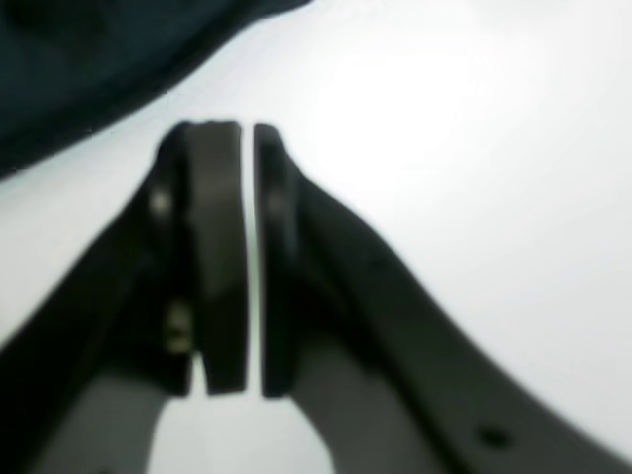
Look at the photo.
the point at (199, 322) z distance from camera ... 9.5 cm
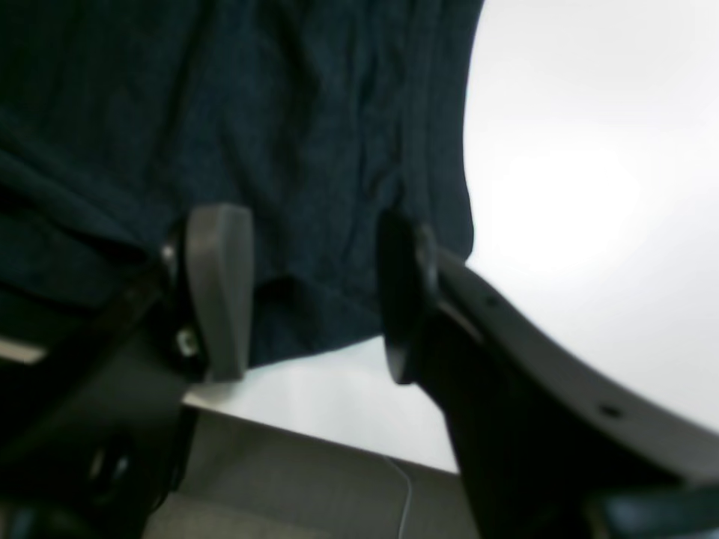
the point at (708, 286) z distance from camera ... 19.1 cm
